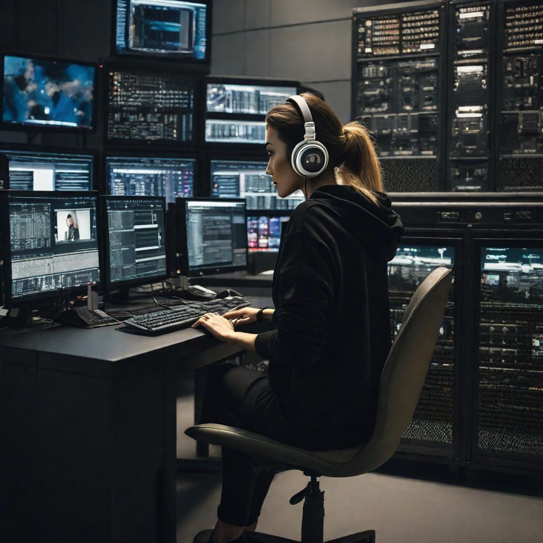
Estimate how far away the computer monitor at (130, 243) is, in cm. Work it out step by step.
Edges: (134, 196), (134, 286)
True size ~ 36.6 cm
Size in pixels = 286 - 196 = 90 px
Focal length ~ 590 px
Depth = focal length * true size / size in pixels = 590 * 36.6 / 90 = 239.9 cm
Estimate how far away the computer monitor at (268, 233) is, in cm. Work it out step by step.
Edges: (246, 219), (288, 219)
True size ~ 23.8 cm
Size in pixels = 288 - 246 = 42 px
Depth = focal length * true size / size in pixels = 590 * 23.8 / 42 = 334.3 cm
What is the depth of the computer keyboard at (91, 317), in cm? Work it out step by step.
Edges: (54, 321), (119, 321)
True size ~ 21.0 cm
Size in pixels = 119 - 54 = 65 px
Depth = focal length * true size / size in pixels = 590 * 21.0 / 65 = 190.6 cm
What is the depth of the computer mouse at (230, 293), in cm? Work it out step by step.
Edges: (217, 296), (242, 295)
True size ~ 10.9 cm
Size in pixels = sqrt((242 - 217)**2 + (296 - 295)**2) = 25 px
Depth = focal length * true size / size in pixels = 590 * 10.9 / 25 = 257.2 cm
